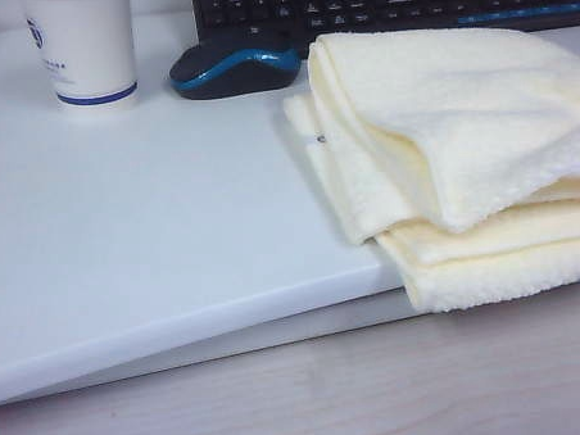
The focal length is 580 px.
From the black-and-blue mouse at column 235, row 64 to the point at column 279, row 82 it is 3.4 cm.
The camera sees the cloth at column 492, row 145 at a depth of 26.5 cm.
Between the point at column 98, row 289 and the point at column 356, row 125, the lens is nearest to the point at column 98, row 289.
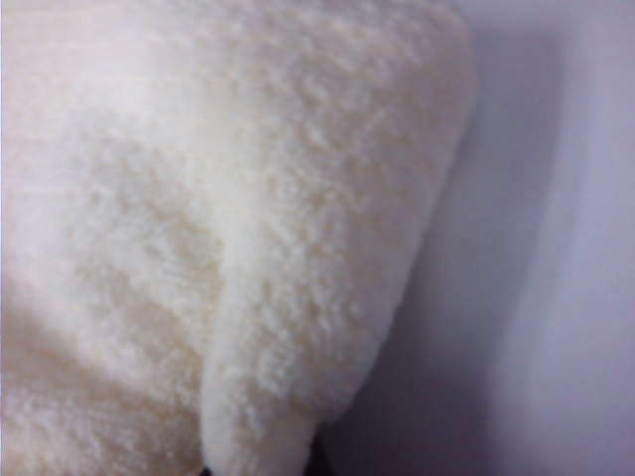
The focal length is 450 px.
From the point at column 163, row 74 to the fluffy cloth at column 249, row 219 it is 5.4 cm.
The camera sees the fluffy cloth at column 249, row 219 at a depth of 10.3 cm.
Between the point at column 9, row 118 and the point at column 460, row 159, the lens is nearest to the point at column 460, row 159.
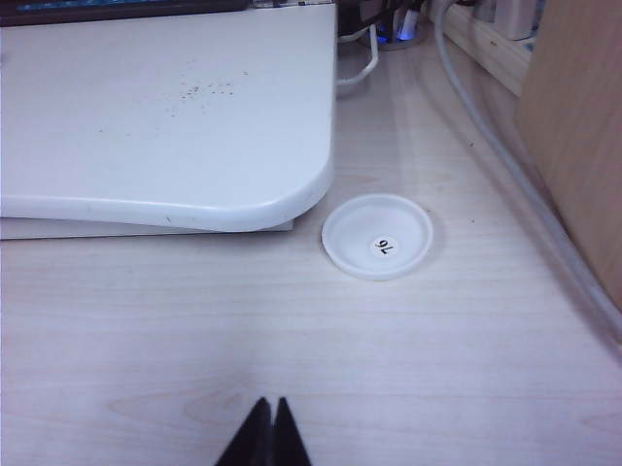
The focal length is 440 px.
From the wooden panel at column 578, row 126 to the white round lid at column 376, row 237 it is 13.0 cm.
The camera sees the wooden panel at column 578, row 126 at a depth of 25.1 cm.
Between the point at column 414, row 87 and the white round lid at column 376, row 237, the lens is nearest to the white round lid at column 376, row 237.
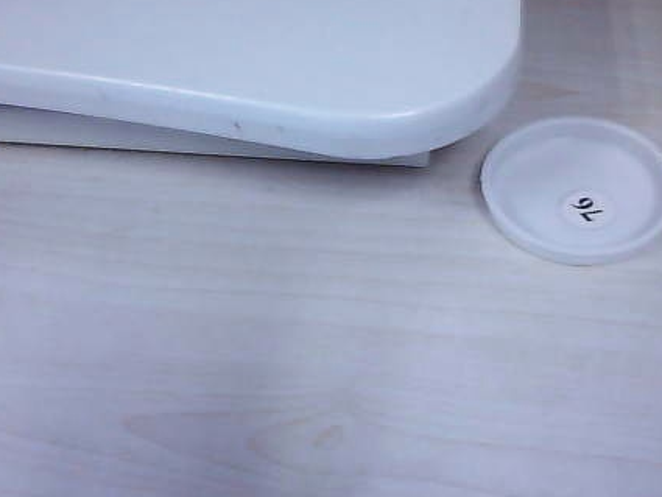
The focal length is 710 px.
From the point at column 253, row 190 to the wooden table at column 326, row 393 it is 9.2 cm.
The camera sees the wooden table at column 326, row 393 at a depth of 21.8 cm.
